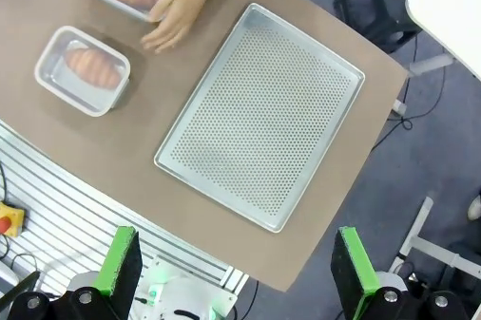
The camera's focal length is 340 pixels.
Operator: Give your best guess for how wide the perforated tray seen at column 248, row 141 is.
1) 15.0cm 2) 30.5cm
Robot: 2
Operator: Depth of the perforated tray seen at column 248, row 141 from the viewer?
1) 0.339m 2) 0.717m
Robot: 2
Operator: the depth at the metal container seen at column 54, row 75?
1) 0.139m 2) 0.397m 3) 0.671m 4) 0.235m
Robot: 3
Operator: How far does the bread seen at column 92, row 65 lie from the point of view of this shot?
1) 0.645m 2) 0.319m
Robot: 1
